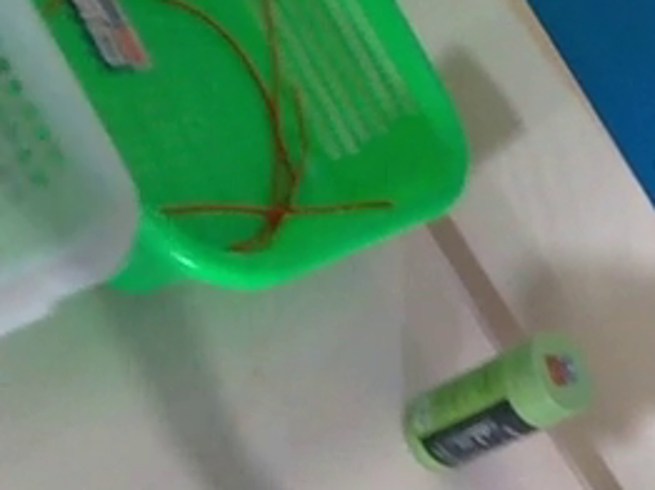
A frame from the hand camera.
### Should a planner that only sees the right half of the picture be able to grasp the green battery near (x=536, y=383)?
yes

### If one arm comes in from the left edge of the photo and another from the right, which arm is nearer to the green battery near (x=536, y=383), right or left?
right

